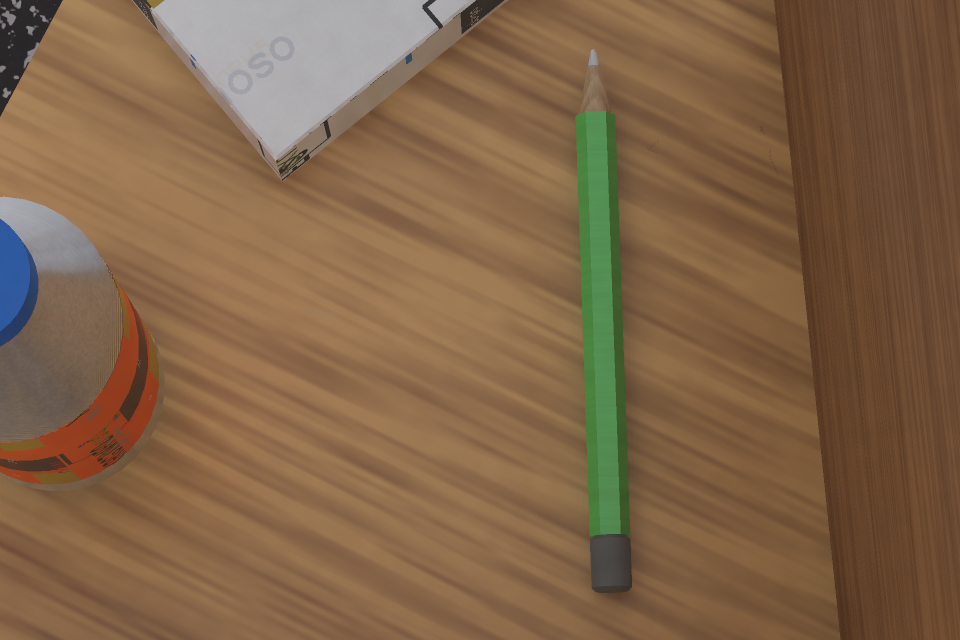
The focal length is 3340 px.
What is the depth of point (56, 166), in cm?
88.3
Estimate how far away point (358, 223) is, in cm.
88.0
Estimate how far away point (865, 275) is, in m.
0.742
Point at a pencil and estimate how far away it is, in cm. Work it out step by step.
Location: (603, 338)
Endpoints: (593, 50), (611, 592)
Size in pixels = √((611 − 593)² + (592 − 50)²) = 542 px
True size ≈ 14.3 cm
Depth = focal length × true size / size in pixels = 3340 × 14.3 / 542 = 88.1 cm
